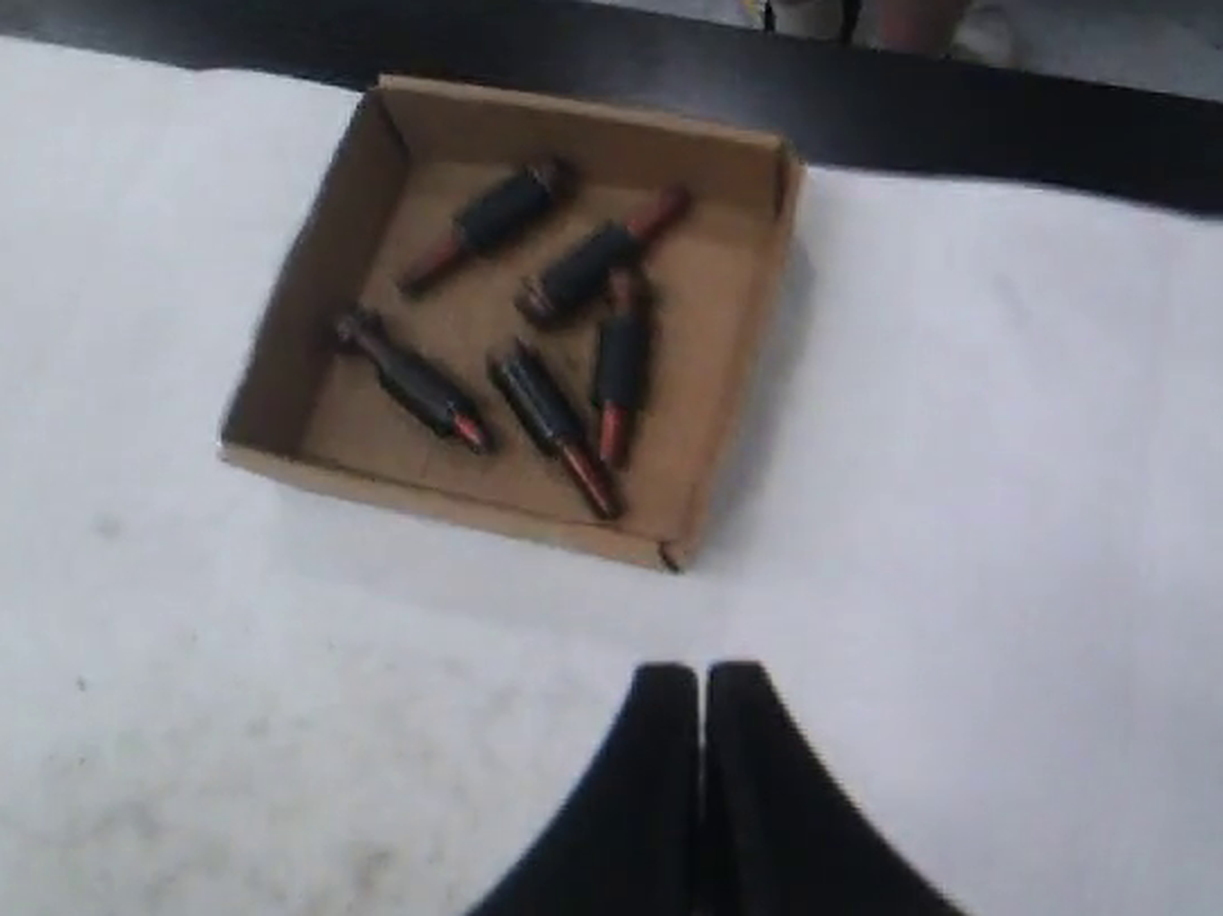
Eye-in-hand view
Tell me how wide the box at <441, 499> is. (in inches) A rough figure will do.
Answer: ~7 inches
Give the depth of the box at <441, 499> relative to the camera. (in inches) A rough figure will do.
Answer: ~14 inches
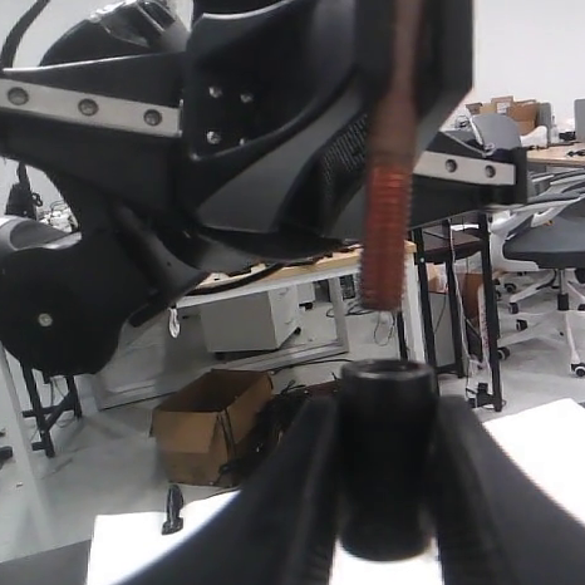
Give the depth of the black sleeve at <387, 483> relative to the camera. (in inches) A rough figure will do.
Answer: ~4 inches
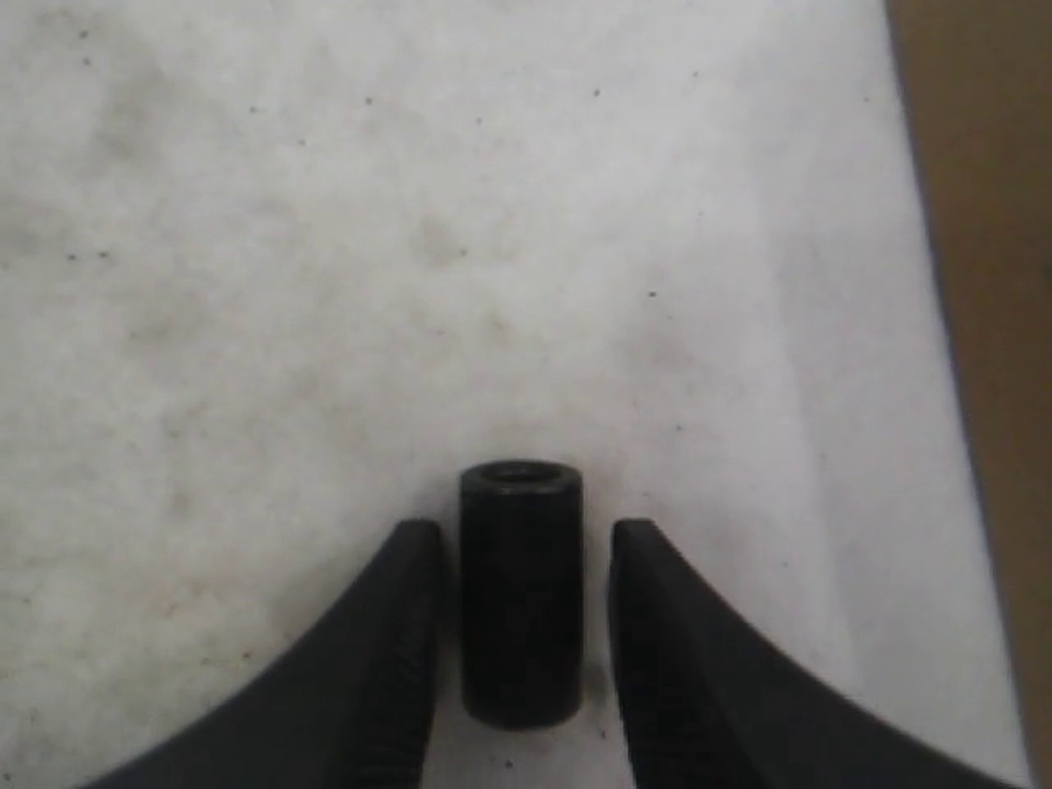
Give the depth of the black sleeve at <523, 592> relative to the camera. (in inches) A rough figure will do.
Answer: ~4 inches
